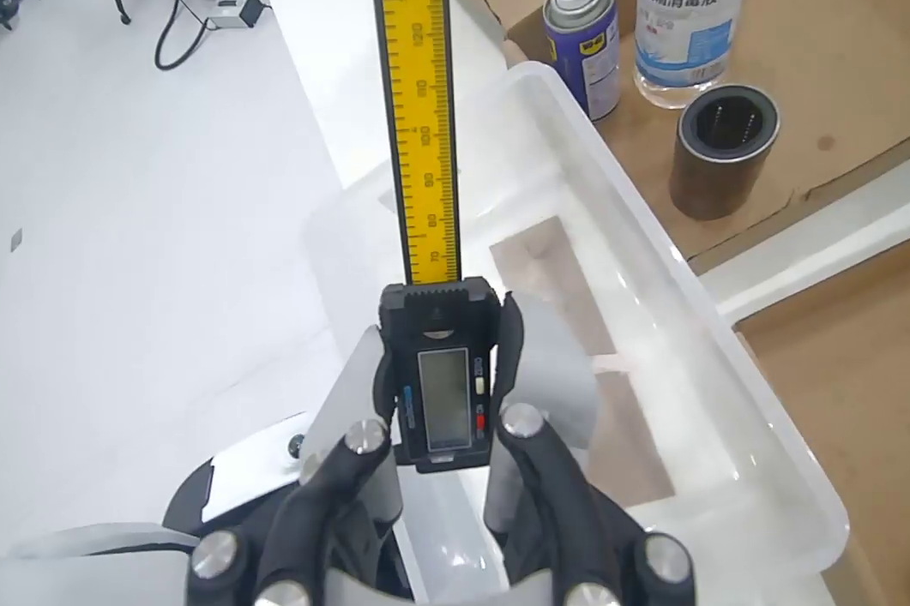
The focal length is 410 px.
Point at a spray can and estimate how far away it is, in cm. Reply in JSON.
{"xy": [581, 49], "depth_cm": 25.1}
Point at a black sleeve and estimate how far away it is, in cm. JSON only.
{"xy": [721, 153], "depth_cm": 21.6}
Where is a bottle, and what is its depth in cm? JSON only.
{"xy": [694, 3], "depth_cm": 21.2}
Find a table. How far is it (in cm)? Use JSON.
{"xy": [153, 203], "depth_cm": 176.7}
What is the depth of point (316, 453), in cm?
8.6
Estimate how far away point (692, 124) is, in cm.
22.6
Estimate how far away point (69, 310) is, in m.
1.879
